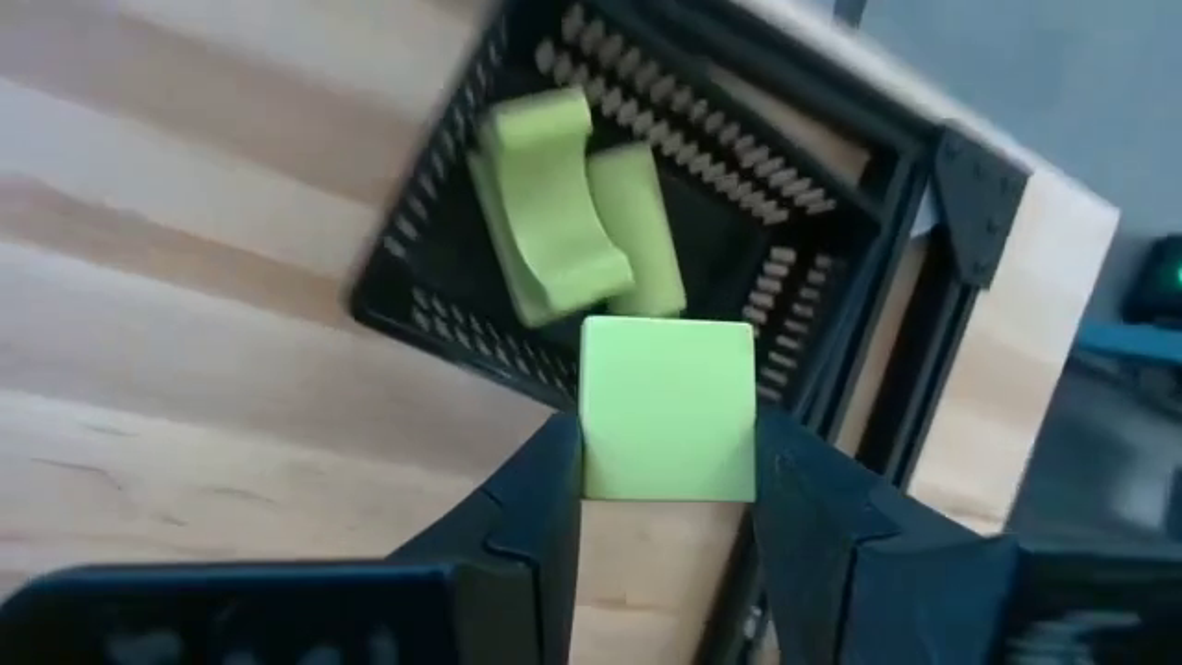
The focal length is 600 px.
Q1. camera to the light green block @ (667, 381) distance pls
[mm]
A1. 100 millimeters

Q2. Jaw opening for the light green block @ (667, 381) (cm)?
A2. 2.9 centimeters

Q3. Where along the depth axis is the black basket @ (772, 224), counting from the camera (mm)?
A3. 250 millimeters

